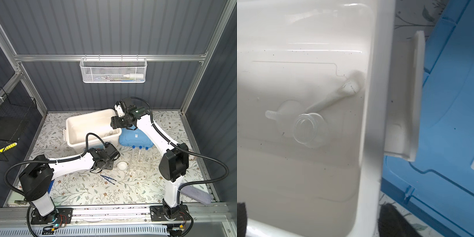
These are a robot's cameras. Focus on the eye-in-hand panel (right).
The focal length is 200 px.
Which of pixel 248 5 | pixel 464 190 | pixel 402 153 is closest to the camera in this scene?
pixel 402 153

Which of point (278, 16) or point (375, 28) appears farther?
point (278, 16)

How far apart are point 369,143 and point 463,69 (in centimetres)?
22.3

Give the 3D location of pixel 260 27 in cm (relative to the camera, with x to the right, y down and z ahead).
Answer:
(-15.0, -13.4, 27.6)

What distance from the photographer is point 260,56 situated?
338mm

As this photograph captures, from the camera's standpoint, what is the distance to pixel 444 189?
0.959 ft

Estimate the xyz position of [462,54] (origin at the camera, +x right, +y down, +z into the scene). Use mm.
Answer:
(141, -83, 301)

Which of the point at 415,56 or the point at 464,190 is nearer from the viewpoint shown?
the point at 415,56

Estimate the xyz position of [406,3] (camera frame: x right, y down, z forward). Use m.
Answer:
(0.077, -0.170, 0.319)

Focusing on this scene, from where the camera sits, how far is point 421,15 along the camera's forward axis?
31.5 cm

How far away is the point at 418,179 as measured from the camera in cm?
29.7

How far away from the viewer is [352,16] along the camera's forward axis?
241 millimetres

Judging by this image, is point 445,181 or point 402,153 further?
point 445,181

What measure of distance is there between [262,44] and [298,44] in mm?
74

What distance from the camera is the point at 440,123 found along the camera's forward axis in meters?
0.30

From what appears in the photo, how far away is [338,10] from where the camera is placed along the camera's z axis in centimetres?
23.1

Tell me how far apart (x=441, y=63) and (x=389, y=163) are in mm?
151

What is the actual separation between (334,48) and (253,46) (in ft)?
0.53

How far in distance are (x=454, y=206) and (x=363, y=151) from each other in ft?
0.68

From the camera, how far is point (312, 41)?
0.32 meters

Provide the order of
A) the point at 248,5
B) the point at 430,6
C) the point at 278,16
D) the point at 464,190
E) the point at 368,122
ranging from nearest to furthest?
the point at 368,122 < the point at 248,5 < the point at 278,16 < the point at 464,190 < the point at 430,6

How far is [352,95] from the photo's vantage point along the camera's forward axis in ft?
1.04

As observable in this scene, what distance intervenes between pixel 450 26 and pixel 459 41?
0.02 metres
